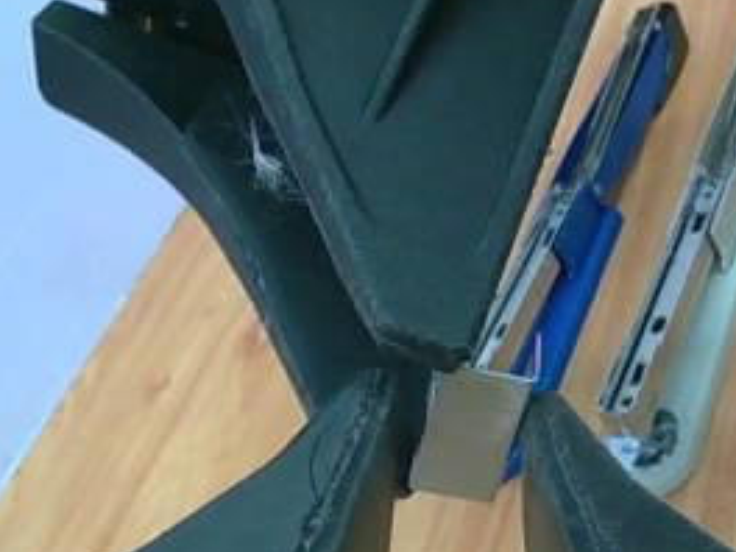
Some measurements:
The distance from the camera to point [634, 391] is 38.9 cm.
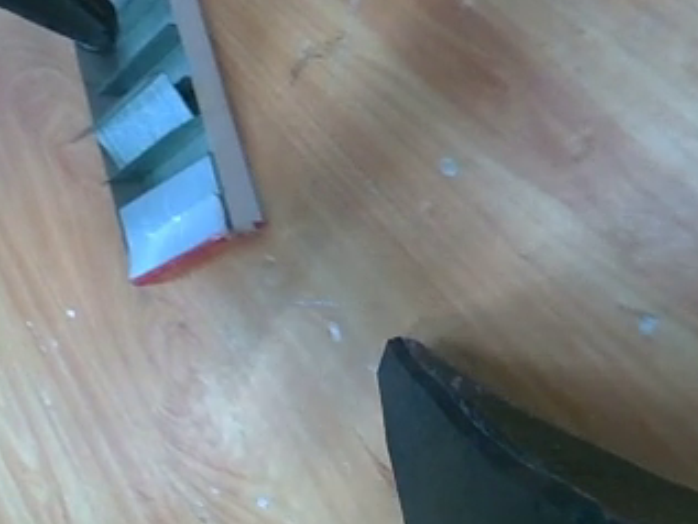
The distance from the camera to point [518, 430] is 10.5 cm.
